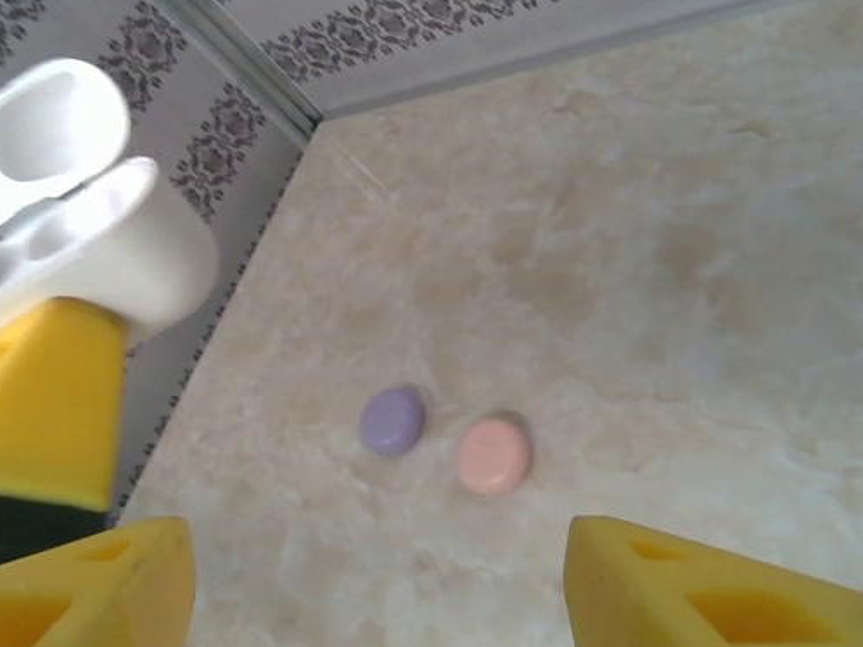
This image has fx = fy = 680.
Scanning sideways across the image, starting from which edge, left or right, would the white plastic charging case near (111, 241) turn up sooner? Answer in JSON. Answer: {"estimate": "left"}
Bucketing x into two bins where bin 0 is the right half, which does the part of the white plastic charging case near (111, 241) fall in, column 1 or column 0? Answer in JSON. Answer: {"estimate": "column 1"}
